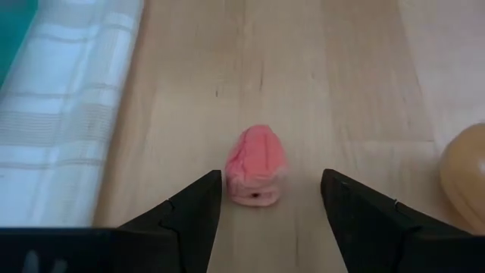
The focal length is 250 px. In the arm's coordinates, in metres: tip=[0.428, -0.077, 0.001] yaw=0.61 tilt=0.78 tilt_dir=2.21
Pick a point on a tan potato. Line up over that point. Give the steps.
Tan potato: at (462, 167)
Where the gripper would land: (267, 182)
Gap right in the picture ≈ 0.068 m
Gap up in the picture ≈ -0.002 m
Picture right, in the arm's axes = (cos(yaw), sin(yaw)) = (cos(0.61), sin(0.61)) = (0.820, 0.573)
Picture up, in the arm's axes = (-sin(yaw), cos(yaw)) = (-0.573, 0.820)
Move = gap right × picture right + gap up × picture up = 0.068 × (0.820, 0.573) + (-0.002) × (-0.573, 0.820) = (0.057, 0.037) m
Target = tip + move = (0.428, -0.077) + (0.057, 0.037) = (0.485, -0.040) m
Length of the move = √(0.057² + 0.037²) = 0.068 m
Lined up already (within 0.02 m)? 0.068 ≥ 0.02, so no
